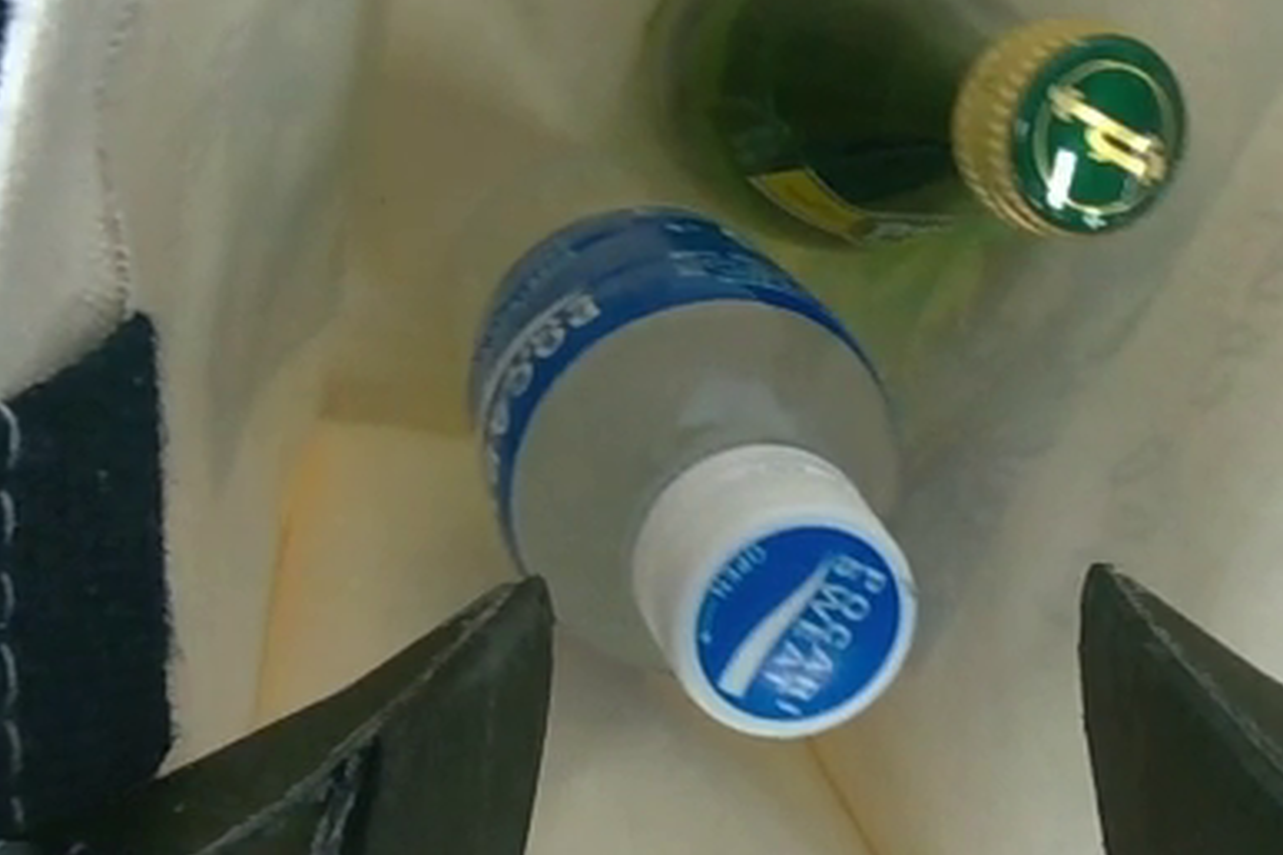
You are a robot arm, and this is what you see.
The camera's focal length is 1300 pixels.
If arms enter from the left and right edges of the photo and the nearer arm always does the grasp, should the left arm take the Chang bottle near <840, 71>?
no
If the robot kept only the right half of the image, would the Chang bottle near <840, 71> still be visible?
yes
